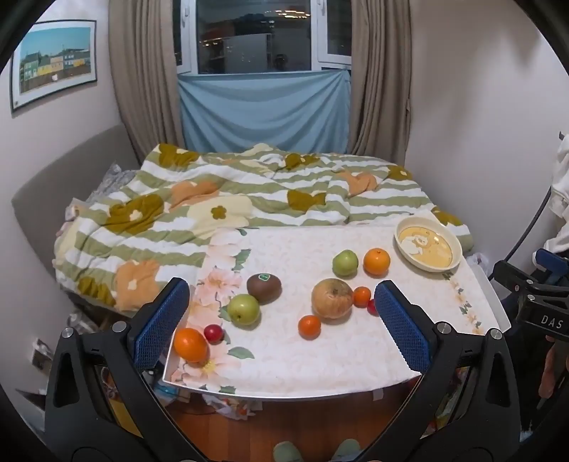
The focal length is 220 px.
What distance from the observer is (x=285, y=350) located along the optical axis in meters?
0.31

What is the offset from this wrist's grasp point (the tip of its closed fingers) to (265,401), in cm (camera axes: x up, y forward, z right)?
(-23.5, 10.5, -2.6)

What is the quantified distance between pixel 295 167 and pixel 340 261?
96.5cm

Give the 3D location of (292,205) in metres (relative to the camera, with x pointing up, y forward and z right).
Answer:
(0.049, 0.934, 0.038)

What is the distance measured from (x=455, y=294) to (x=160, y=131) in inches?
71.13

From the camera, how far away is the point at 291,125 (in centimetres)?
159.1

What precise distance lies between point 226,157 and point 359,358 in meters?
1.36

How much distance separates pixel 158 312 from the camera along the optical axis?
0.07 m

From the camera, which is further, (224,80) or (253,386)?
(224,80)

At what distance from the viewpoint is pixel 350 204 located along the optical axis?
1.00 meters

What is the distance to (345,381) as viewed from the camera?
254 millimetres

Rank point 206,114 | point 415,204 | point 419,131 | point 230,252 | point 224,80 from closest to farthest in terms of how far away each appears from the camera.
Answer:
point 230,252
point 415,204
point 419,131
point 224,80
point 206,114

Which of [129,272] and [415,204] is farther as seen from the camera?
[415,204]

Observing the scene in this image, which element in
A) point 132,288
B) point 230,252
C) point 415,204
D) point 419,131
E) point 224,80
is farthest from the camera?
point 224,80

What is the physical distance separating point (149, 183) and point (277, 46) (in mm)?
1292

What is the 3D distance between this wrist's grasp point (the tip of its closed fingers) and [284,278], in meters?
0.32

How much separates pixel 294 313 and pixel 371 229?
1.025ft

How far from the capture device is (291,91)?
4.709 feet

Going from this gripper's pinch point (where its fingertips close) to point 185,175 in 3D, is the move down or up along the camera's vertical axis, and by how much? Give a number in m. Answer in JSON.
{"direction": "up", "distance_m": 0.254}

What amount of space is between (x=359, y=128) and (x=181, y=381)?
1.71 meters

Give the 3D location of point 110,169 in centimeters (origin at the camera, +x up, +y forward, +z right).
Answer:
(31.9, 109.1, -114.8)

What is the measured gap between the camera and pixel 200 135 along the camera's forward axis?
1.58m

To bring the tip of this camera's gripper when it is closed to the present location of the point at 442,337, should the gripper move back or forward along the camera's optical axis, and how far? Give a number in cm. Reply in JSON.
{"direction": "back", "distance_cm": 7.4}

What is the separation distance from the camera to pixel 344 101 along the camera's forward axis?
1.47 meters

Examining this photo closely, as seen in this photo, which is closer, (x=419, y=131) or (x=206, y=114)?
(x=419, y=131)

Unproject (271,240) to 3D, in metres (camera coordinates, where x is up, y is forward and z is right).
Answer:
(-0.054, 0.525, -0.027)

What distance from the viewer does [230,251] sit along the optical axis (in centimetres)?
49.5
